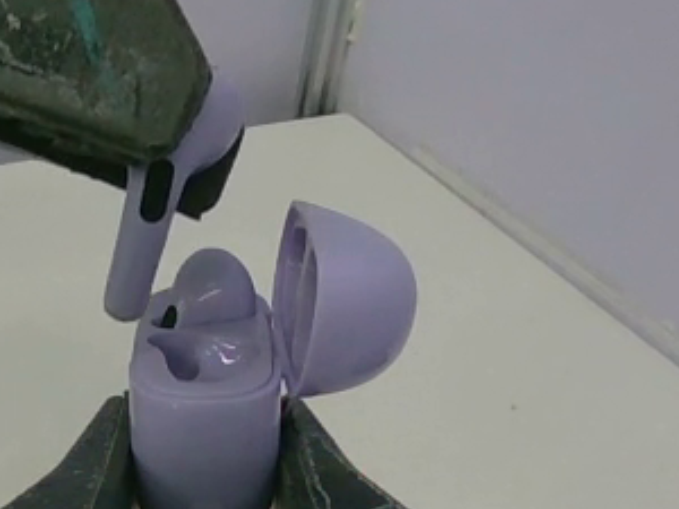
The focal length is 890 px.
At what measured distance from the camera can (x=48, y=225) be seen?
64.5 centimetres

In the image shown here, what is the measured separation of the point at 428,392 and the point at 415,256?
156mm

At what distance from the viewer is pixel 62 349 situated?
21.22 inches

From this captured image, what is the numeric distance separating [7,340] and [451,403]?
0.285 meters

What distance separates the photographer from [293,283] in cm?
12.8

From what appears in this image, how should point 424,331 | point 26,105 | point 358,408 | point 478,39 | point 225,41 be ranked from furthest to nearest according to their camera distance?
point 225,41, point 478,39, point 424,331, point 358,408, point 26,105

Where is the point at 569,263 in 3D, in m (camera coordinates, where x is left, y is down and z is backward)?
(-0.177, 0.008, -0.721)

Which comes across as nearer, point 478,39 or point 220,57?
point 478,39

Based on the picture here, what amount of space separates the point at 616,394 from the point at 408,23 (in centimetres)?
38.7

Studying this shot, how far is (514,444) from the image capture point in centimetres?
55.4

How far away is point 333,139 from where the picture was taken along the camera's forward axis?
84.8 centimetres

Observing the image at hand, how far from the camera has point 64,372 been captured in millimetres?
522

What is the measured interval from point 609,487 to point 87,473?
490mm

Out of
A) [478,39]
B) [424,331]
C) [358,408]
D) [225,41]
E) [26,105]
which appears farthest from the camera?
[225,41]

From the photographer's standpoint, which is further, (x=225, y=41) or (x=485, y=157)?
(x=225, y=41)

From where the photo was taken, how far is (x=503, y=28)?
2.415 ft

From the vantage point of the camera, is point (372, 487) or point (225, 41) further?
point (225, 41)

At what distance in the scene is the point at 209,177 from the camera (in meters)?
0.110

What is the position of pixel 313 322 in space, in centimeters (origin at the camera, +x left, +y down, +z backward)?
(0.3, 0.8, -10.9)

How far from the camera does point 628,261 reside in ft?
2.245

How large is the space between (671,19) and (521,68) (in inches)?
5.16

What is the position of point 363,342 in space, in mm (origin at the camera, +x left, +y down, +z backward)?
(-3, 11, -113)

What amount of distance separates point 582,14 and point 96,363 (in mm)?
426
